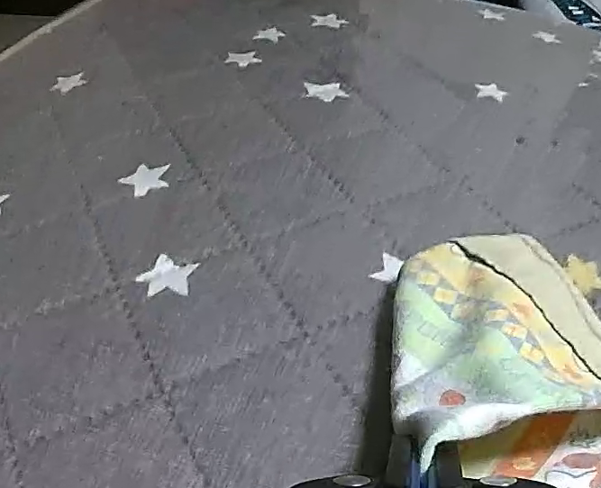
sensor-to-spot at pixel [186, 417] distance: 20.5 cm
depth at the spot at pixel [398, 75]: 40.6 cm
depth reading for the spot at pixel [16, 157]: 32.8 cm
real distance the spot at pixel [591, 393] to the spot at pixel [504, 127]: 21.9 cm
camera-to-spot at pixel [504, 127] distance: 36.0 cm
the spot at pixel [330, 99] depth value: 37.5 cm
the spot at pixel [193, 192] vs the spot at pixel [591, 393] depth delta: 12.8 cm
